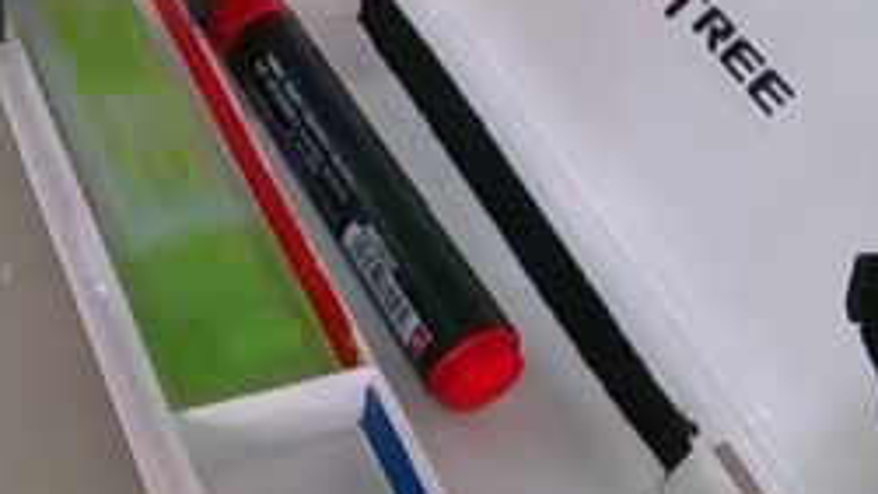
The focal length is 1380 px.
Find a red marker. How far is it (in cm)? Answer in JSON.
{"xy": [428, 296], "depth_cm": 24.0}
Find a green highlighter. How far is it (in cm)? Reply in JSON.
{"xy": [218, 303], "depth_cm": 23.9}
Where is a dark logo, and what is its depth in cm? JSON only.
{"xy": [694, 12], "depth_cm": 24.8}
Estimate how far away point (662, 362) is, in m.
0.245
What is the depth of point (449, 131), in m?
0.288
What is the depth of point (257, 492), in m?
0.226
